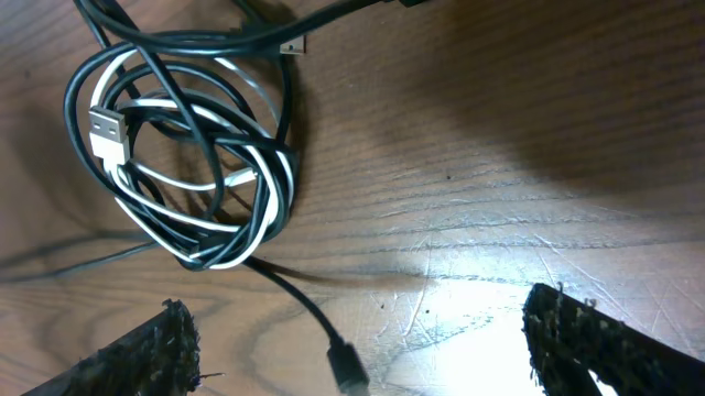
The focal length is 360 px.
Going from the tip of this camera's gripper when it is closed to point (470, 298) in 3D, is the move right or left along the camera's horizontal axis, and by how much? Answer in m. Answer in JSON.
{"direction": "right", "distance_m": 0.054}

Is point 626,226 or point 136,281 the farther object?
point 136,281

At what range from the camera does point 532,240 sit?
0.14 m

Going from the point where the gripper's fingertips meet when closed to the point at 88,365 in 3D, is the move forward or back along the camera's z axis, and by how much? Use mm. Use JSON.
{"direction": "back", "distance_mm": 30}

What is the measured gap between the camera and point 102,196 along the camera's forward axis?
0.28 meters

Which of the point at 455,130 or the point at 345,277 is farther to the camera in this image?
the point at 345,277

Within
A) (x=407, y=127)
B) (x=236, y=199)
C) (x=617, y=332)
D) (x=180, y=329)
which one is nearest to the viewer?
(x=617, y=332)

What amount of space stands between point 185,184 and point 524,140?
0.18 m

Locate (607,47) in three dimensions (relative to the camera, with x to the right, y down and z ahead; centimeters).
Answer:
(8.8, -5.0, 12.0)

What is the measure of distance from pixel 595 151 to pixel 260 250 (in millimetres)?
170

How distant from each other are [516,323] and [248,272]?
14.8 centimetres

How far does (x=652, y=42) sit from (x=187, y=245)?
0.23 metres

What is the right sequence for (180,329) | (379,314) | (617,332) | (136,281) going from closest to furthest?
(617,332) → (180,329) → (379,314) → (136,281)

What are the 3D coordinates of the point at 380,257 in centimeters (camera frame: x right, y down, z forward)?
(1.5, 3.0, 17.4)

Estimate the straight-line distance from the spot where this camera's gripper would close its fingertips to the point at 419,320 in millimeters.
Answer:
86

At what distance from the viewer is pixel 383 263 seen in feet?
0.57

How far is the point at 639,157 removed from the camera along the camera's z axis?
121mm

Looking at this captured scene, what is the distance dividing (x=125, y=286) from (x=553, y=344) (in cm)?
30.7

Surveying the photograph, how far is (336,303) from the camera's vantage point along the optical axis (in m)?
0.19

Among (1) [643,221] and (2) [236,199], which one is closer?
(1) [643,221]

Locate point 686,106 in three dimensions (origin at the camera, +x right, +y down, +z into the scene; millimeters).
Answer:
(108, -29, 113)

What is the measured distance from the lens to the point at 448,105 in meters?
0.15

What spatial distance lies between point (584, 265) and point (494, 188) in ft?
0.14

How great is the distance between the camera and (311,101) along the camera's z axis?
17.7 cm

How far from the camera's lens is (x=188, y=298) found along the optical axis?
0.819 ft

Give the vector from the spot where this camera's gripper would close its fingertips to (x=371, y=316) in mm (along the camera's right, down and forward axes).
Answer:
(12, 26, 88)

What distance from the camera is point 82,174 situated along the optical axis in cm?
28.8
